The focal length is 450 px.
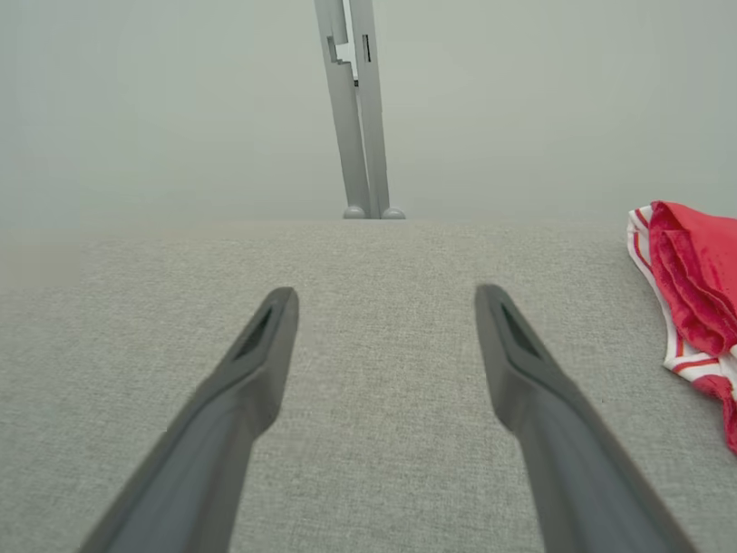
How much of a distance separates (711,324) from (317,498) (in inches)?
8.77

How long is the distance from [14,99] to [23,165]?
0.140m

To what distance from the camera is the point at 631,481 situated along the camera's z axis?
6.1 cm

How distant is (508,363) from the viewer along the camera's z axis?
8.4 cm

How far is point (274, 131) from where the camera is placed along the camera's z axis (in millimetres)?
724

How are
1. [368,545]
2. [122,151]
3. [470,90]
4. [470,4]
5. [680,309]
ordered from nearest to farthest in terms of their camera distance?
1. [368,545]
2. [680,309]
3. [470,4]
4. [470,90]
5. [122,151]

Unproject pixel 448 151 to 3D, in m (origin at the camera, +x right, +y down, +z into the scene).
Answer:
(0.122, -0.189, 0.671)

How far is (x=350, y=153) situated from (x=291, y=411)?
1.792ft

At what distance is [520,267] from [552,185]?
0.394 meters

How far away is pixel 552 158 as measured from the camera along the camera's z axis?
0.643 m

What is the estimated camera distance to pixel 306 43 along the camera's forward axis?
635mm

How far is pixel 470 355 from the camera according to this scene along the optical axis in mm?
261

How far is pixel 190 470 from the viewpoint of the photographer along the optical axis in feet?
0.213

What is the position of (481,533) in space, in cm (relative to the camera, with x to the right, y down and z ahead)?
(4.6, 10.4, 18.4)

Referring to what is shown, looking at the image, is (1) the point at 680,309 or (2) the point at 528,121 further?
(2) the point at 528,121

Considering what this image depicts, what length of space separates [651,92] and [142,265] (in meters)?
0.637

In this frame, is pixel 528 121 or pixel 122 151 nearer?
pixel 528 121

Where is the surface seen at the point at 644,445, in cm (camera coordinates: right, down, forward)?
(12.7, 7.8, 20.5)

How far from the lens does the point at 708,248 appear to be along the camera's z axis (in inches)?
10.24

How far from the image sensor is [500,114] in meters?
0.623

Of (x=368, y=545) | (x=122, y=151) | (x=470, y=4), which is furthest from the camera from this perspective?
(x=122, y=151)

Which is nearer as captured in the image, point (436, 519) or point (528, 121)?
point (436, 519)

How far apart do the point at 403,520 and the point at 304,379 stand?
0.096m
